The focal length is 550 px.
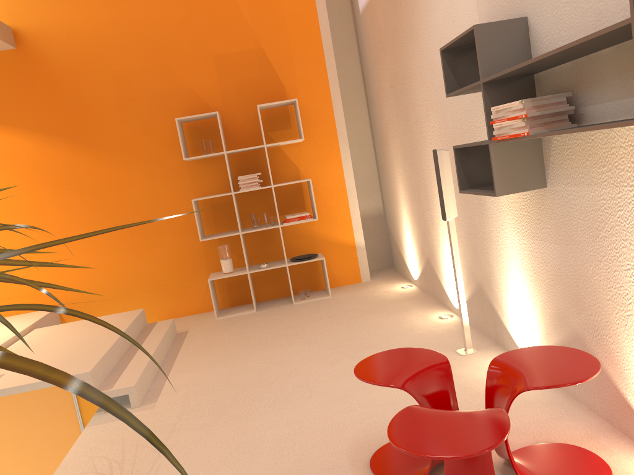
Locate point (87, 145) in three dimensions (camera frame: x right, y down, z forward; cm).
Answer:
(-231, -93, 554)

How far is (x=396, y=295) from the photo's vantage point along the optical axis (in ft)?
17.1

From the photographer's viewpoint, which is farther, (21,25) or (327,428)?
(21,25)

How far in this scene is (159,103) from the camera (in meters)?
5.56

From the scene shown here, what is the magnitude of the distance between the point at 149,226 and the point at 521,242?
155 inches

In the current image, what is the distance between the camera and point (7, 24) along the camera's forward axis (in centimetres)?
533

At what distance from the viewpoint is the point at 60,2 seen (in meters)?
5.36

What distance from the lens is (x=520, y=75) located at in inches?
97.4

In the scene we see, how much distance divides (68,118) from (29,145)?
1.55 ft

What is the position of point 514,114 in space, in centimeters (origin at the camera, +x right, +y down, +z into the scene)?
(81, -51, 226)

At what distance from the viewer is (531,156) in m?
2.58

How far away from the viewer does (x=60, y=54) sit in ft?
17.8

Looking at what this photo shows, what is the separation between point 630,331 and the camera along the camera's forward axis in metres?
2.17

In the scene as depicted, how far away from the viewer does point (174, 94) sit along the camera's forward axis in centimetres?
557

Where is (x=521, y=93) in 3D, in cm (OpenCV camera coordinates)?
(94, -66, 254)

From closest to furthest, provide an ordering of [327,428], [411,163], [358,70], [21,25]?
[327,428]
[411,163]
[21,25]
[358,70]

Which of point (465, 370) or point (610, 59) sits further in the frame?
point (465, 370)

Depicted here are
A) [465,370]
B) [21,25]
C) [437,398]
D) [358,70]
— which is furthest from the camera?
[358,70]

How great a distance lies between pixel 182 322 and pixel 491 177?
12.0ft

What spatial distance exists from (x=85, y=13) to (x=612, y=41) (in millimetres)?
5067

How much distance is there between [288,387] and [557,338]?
5.32 ft

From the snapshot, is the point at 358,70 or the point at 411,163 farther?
the point at 358,70

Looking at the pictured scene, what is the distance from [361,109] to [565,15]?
13.6 ft
